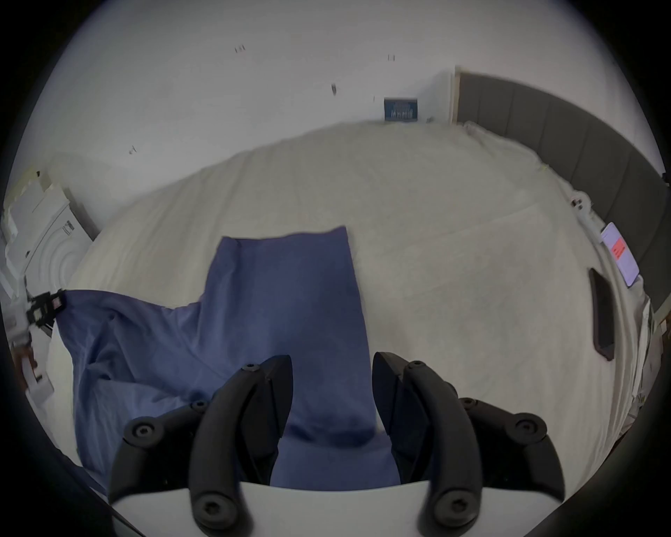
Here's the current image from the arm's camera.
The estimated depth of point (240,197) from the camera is 0.347 m.
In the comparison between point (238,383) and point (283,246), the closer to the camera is point (238,383).
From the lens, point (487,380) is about 0.121 m away.
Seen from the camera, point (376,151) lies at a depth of 0.411 m.
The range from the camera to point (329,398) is 0.133 m.
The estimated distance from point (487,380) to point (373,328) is 0.117 m.
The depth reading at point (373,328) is 0.167 m.
